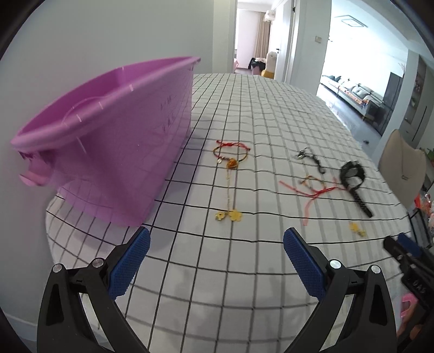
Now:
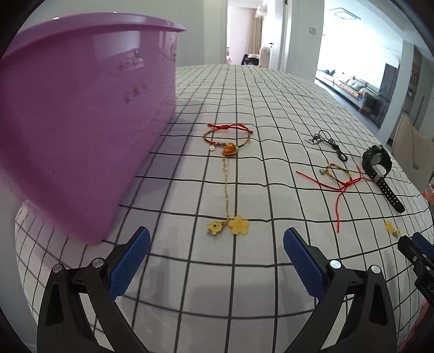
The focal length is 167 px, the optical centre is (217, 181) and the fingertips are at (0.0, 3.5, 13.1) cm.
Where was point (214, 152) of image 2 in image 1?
[221, 164]
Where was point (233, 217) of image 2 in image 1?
[232, 210]
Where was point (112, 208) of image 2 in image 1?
[150, 201]
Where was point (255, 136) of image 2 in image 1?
[252, 152]
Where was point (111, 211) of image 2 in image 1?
[149, 203]
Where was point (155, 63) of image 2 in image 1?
[180, 94]
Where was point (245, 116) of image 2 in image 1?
[245, 134]
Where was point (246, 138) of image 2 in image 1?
[244, 154]
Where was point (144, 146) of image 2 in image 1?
[169, 157]
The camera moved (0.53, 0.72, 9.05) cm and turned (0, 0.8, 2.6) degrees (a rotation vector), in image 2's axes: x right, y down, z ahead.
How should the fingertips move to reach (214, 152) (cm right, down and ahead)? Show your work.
Match in image 1: (221, 164)
Lens distortion: small
Without the rotation = (221, 164) rotated by (0, -0.8, -2.6) degrees = (218, 164)
Disparity in y = 164 - 152 = 12 px
Pixels from centre = 164 - 181 = -17 px
Depth = (focal length * move down - pixels from centre * move ahead) / disparity = (167 * 0.72 - (-17) * 9.05) / 12 = (120.24 - (-153.85)) / 12 = 274.09 / 12 = 22.8 cm
Right of the camera: about -0.3 cm
Down from the camera: about -4.1 cm
From the fingertips = (right, down, depth) - fingertips = (-0.3, -4.1, 22.8) - (0.0, 3.5, 13.1) = (-0.3, -7.6, 9.7) cm
Between the fingers? no
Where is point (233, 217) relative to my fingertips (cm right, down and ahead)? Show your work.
Match in image 1: (232, 210)
Lens distortion: small
Without the rotation = (232, 210) rotated by (0, -0.8, -2.6) degrees = (231, 209)
Disparity in y = 209 - 217 = -8 px, too small to triangulate
Depth by eye: about 16.1 cm
Right of the camera = (x - centre x) * depth / focal length = (233 - 217) * 16.1 / 167 = 1.5 cm
Down from the camera = (y - centre y) * depth / focal length = (217 - 181) * 16.1 / 167 = 3.5 cm
From the fingertips = (right, down, depth) - fingertips = (1.5, 3.5, 16.1) - (0.0, 3.5, 13.1) = (1.5, 0.0, 3.0) cm
Between the fingers? no
